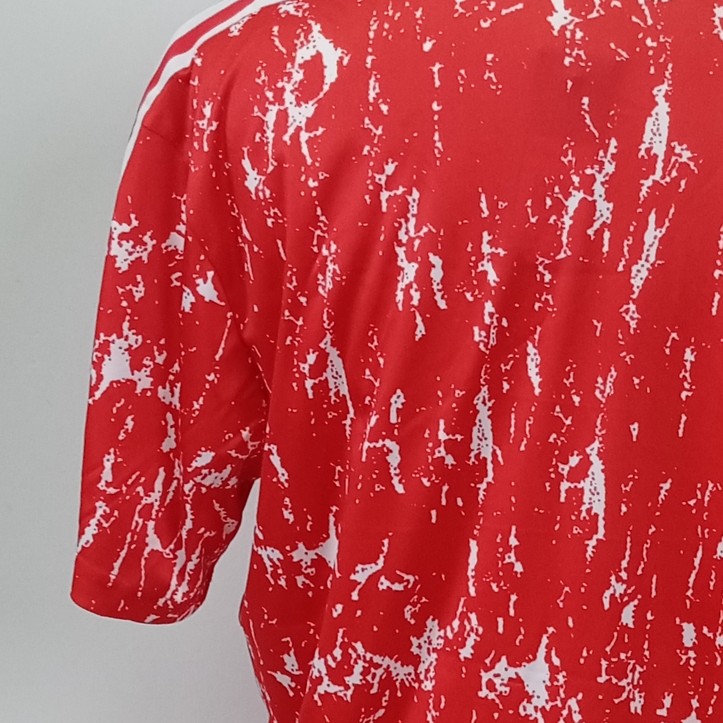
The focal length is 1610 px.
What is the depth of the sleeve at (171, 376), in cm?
87.0
